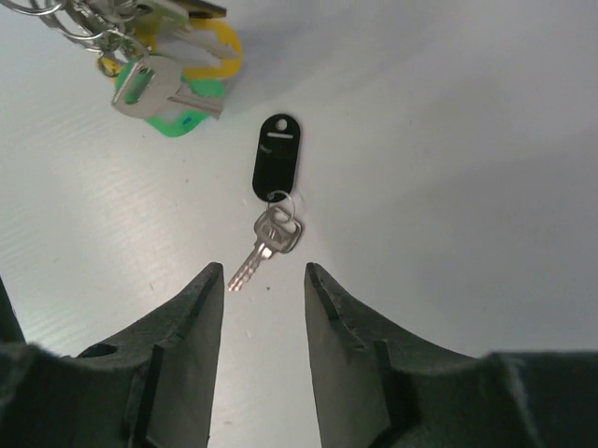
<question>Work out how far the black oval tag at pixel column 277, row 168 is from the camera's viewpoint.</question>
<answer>The camera is 21.6 cm from the black oval tag at pixel column 277, row 168.</answer>
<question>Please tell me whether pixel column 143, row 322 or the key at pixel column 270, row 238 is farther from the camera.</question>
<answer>It would be the key at pixel column 270, row 238.</answer>
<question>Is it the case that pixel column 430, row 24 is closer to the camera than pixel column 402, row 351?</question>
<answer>No.</answer>
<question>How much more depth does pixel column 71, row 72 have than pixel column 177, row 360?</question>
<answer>Pixel column 71, row 72 sits 16.3 cm further back.</answer>
